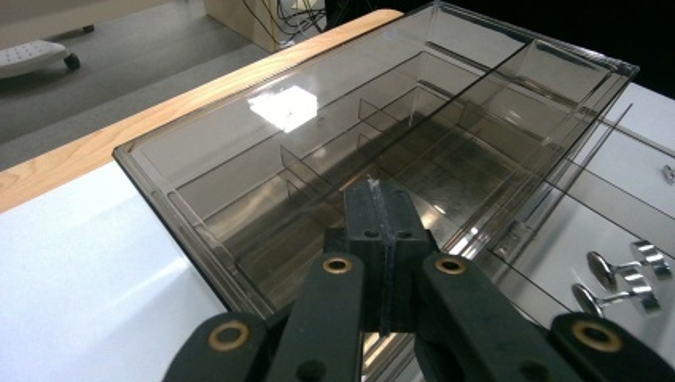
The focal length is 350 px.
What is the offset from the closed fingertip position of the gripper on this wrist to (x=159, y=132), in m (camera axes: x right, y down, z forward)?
(-0.089, -0.033, 0.039)

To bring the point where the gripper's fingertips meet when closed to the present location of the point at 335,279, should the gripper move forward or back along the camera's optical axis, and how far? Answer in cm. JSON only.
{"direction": "back", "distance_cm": 4.5}

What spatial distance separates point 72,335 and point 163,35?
183.1cm

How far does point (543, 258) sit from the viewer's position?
0.744 feet

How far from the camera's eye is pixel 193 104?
35.7cm

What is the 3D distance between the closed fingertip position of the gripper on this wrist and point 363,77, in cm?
15.2

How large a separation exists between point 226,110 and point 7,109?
5.408 feet

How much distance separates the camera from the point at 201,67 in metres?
1.48

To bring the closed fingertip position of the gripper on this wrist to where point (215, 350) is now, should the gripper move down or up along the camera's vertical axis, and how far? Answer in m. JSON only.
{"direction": "down", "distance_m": 0.017}

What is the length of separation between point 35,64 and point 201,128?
1.68m

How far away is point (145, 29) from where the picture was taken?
1.70 metres

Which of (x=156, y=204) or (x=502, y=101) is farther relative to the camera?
(x=502, y=101)

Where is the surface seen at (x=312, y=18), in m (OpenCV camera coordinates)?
(-0.120, -0.816, 1.625)

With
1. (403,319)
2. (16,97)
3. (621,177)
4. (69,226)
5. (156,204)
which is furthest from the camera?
(16,97)

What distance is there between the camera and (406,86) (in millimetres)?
278

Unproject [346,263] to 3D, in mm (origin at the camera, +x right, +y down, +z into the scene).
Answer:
(2, 15, 74)

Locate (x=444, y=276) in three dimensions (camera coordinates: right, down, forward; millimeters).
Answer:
(21, 17, 69)

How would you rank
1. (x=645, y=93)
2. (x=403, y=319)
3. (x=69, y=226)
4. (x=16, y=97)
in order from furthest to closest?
(x=16, y=97)
(x=645, y=93)
(x=69, y=226)
(x=403, y=319)

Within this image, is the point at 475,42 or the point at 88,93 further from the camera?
the point at 88,93

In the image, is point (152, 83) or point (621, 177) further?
point (152, 83)

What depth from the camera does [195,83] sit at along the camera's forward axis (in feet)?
4.62

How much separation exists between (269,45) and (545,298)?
1581 mm

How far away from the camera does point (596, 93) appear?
0.575 feet

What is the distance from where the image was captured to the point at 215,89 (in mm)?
371

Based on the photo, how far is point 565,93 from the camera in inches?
8.40

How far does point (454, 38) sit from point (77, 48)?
75.70 inches

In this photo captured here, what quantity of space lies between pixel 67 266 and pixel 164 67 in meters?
1.50
